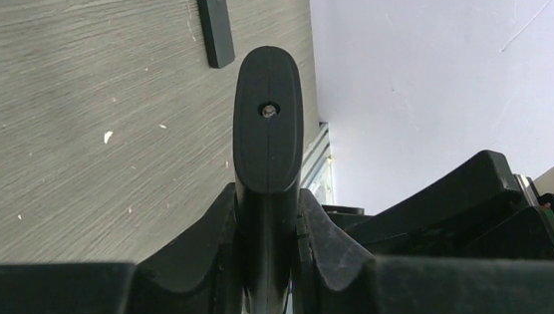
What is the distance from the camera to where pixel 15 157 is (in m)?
0.24

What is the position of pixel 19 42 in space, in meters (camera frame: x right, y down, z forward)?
(-0.147, -0.065, 0.240)

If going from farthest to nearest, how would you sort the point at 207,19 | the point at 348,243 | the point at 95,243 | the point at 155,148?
the point at 207,19, the point at 155,148, the point at 95,243, the point at 348,243

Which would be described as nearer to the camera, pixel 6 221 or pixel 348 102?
pixel 6 221

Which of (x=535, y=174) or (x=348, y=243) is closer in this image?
(x=348, y=243)

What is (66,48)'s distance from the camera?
0.27 metres

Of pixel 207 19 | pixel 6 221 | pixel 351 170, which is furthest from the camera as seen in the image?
pixel 351 170

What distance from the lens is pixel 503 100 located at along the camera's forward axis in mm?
720

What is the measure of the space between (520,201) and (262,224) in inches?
5.18

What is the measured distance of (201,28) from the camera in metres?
0.42

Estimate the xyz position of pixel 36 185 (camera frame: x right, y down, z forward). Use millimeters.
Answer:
(-145, 17, 257)

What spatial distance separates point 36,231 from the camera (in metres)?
0.26

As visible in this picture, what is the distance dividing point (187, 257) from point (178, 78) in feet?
1.07

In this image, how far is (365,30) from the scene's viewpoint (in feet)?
2.42

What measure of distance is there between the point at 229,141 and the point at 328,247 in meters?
0.40

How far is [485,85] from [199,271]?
0.75 m

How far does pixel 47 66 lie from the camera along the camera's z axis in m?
0.26

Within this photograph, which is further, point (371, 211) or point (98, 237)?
point (371, 211)

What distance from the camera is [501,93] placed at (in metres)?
0.72

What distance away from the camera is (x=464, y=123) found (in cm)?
75.7

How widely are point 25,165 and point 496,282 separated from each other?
0.27 metres

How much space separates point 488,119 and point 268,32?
0.43 m

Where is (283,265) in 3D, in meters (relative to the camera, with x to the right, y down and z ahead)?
(0.002, 0.027, 0.109)
